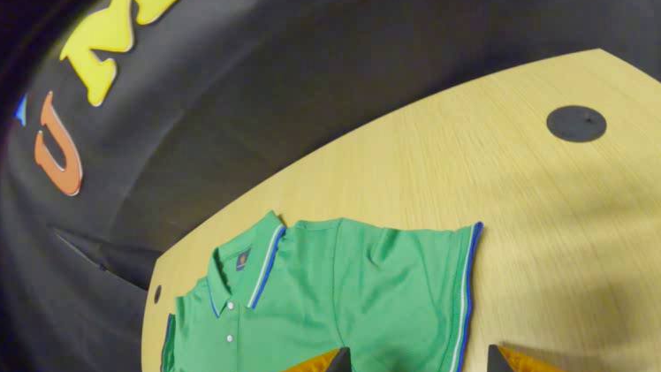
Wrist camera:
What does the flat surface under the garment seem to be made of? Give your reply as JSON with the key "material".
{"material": "wood or wood-look laminate"}

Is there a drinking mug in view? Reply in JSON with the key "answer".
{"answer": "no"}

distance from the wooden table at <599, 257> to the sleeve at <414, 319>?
~13.0 cm

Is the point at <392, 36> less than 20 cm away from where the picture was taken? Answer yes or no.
no

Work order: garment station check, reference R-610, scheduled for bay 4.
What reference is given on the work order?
The reference on the work order is R-610.

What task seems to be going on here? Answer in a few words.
Handling or folding a garment

